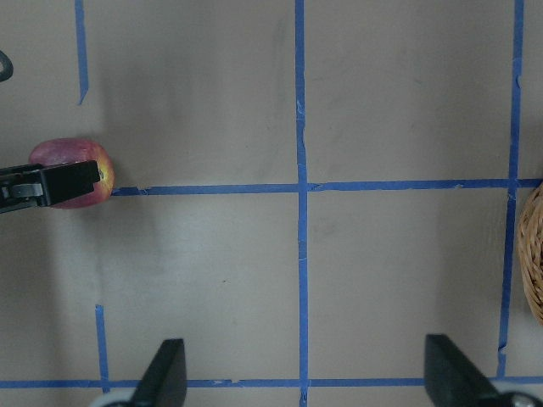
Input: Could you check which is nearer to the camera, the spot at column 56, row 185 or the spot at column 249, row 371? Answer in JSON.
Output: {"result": "spot at column 56, row 185"}
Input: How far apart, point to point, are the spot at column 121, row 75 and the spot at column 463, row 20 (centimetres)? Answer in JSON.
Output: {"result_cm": 38}
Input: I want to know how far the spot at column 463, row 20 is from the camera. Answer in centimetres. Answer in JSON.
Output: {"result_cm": 43}
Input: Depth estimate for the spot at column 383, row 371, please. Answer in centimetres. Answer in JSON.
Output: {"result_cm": 48}
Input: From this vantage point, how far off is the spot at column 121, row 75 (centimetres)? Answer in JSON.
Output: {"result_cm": 44}
